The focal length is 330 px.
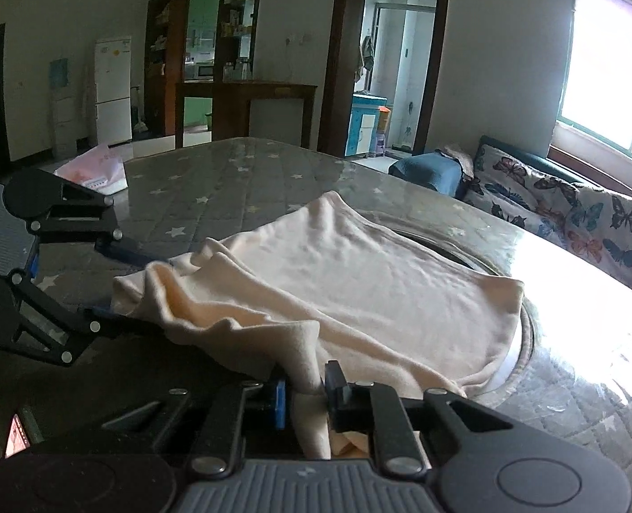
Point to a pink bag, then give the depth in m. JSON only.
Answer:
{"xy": [96, 171], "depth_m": 0.411}

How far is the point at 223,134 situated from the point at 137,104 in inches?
86.38

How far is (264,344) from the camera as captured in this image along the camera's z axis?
5.82 inches

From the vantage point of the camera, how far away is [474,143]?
5.886 feet

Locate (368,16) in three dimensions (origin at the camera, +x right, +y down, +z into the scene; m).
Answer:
(0.639, -2.917, 3.208)

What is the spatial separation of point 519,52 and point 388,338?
2067mm

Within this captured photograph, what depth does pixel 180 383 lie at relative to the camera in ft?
0.627

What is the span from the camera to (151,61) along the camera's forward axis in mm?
3633

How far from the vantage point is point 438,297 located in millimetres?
309

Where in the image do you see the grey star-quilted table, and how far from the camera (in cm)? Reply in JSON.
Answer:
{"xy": [239, 189], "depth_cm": 48.9}

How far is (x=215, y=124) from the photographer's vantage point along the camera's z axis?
9.827 feet

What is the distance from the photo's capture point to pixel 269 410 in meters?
0.088

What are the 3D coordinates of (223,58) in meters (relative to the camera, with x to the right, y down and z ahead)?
(-0.949, -2.135, 2.995)

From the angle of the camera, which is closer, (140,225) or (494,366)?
(494,366)

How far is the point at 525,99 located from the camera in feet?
4.947

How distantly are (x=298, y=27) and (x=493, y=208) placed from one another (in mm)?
2059

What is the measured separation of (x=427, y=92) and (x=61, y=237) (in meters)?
2.176

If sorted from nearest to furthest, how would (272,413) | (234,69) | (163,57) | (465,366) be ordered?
(272,413), (465,366), (234,69), (163,57)

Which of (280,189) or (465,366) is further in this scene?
(280,189)
